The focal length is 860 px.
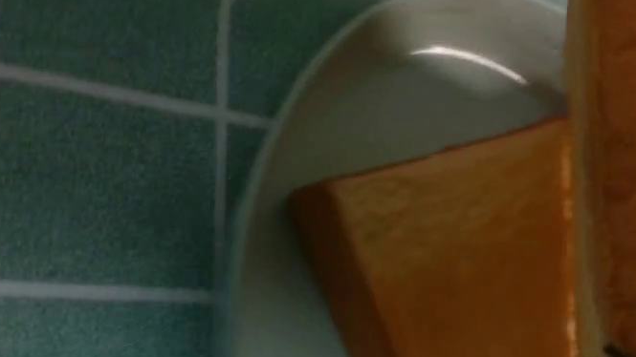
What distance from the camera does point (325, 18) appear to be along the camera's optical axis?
0.674ft

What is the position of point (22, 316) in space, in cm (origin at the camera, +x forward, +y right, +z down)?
(15.1, -5.2, 2.4)

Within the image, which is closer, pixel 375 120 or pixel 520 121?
pixel 375 120

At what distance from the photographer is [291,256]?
0.184 m

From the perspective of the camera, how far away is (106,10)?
0.561ft

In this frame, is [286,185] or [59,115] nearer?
[59,115]

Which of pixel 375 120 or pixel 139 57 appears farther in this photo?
pixel 375 120

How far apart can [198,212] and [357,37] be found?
6.0cm

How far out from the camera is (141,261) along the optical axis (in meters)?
0.166

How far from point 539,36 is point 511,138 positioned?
0.172 feet

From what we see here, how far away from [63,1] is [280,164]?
5.5cm

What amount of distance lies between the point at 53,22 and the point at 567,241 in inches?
4.78

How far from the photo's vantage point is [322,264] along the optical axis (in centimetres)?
18.0

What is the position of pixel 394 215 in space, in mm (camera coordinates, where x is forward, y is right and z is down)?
(173, 15, 7)

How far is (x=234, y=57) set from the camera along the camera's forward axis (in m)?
0.188

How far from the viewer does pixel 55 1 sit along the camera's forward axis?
0.165m

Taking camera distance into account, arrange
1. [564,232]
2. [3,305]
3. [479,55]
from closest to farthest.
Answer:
[3,305] < [564,232] < [479,55]

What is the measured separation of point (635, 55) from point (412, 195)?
0.238ft

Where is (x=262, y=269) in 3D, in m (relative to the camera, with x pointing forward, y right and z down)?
(0.179, -0.012, 0.019)

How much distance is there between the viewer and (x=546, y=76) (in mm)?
245

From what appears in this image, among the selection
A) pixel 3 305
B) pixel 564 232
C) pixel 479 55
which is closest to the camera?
pixel 3 305

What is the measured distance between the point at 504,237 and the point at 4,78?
107 millimetres

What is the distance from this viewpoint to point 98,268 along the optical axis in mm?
161
